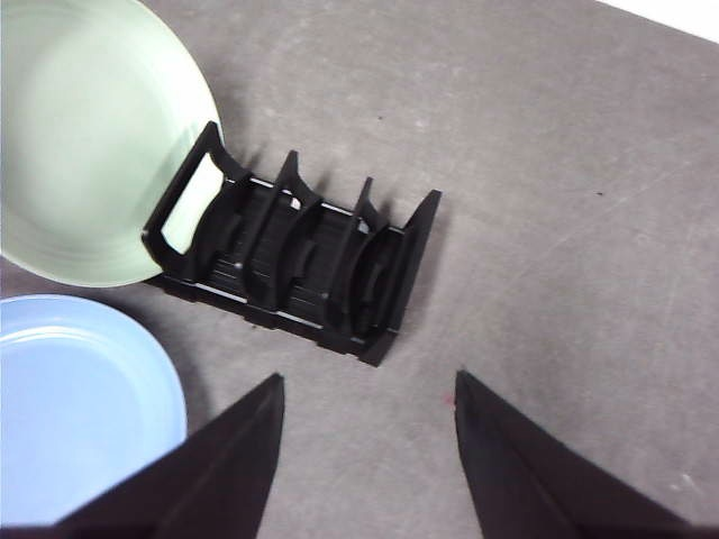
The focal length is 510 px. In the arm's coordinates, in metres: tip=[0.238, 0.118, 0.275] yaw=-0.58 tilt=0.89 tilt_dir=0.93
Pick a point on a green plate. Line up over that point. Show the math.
Green plate: at (108, 103)
Where the gripper would land: (335, 497)
Offset right in the image ≈ -0.175 m
Offset up in the image ≈ 0.244 m
Image right, in the arm's axes = (cos(yaw), sin(yaw)) = (cos(-0.58), sin(-0.58)) = (0.836, -0.548)
Image up, in the arm's axes = (-sin(yaw), cos(yaw)) = (0.548, 0.836)
Move = offset right × image right + offset up × image up = -0.175 × (0.836, -0.548) + 0.244 × (0.548, 0.836) = (-0.013, 0.300) m
Goal = tip + move = (0.238, 0.118) + (-0.013, 0.300) = (0.225, 0.418) m
Length of the move = √((-0.013)² + 0.300²) = 0.300 m
Lined up already (within 0.02 m)? 0.300 ≥ 0.02, so no
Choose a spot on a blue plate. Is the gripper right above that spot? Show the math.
Blue plate: at (93, 407)
Where the gripper would land: (335, 497)
Offset right in the image ≈ -0.163 m
Offset up in the image ≈ 0.050 m
Image right, in the arm's axes = (cos(yaw), sin(yaw)) = (cos(-0.58), sin(-0.58)) = (0.836, -0.548)
Image up, in the arm's axes = (-sin(yaw), cos(yaw)) = (0.548, 0.836)
Move = offset right × image right + offset up × image up = -0.163 × (0.836, -0.548) + 0.050 × (0.548, 0.836) = (-0.109, 0.131) m
Goal = tip + move = (0.238, 0.118) + (-0.109, 0.131) = (0.129, 0.249) m
Length of the move = √((-0.109)² + 0.131²) = 0.170 m
Lined up (within 0.02 m)? 0.170 ≥ 0.02, so no
